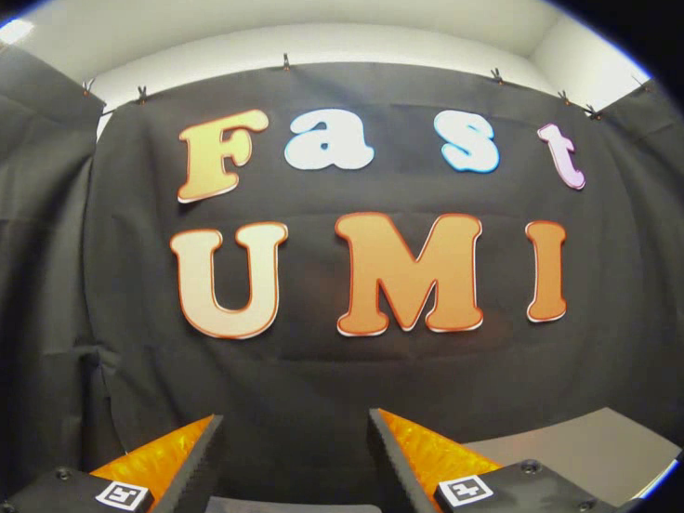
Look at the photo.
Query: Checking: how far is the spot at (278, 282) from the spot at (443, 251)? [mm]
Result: 398
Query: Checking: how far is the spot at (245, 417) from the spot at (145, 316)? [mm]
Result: 426
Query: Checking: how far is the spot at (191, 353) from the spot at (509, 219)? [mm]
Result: 946
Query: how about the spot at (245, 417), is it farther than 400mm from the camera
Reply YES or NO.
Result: YES
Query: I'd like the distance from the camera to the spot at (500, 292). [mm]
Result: 685
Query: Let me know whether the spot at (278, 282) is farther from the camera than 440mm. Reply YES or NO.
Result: YES
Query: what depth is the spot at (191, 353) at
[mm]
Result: 669
